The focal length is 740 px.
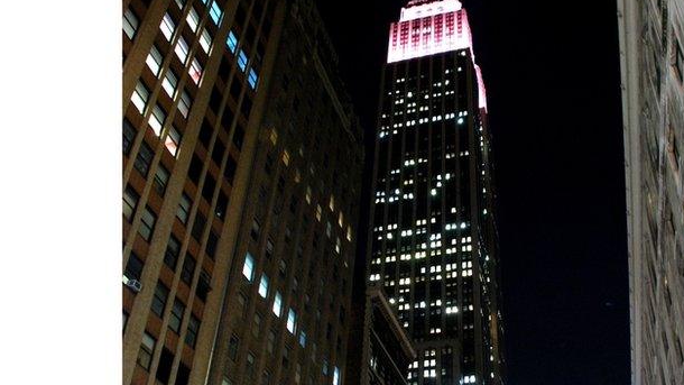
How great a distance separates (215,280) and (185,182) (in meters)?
6.35

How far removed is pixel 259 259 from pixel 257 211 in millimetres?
3496

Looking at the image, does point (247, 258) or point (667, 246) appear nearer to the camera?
point (667, 246)

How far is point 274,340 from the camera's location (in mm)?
52987

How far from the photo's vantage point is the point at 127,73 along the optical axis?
135ft

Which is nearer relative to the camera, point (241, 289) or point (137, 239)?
point (137, 239)

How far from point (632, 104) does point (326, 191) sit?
36904 millimetres

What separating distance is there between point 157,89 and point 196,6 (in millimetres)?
8908

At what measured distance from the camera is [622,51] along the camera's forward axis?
3449 centimetres

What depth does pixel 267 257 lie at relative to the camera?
5457 cm

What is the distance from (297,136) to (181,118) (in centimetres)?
1843

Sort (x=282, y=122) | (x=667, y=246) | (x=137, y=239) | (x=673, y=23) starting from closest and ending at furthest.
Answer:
(x=673, y=23) → (x=667, y=246) → (x=137, y=239) → (x=282, y=122)

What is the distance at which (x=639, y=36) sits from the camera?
3274 cm

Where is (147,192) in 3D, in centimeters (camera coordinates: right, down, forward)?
(-1039, 3, 4137)

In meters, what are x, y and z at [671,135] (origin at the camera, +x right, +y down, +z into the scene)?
(11.88, -2.10, 26.03)

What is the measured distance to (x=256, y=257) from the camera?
172 ft

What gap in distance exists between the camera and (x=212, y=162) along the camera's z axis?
4948 cm

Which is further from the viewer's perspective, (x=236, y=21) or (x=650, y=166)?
(x=236, y=21)

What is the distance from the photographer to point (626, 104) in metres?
37.6

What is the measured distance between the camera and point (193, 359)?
143 ft

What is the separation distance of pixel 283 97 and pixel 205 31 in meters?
12.1

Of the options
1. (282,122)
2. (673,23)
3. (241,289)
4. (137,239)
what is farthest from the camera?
(282,122)

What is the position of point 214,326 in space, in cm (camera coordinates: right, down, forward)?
(-758, 800, 4524)
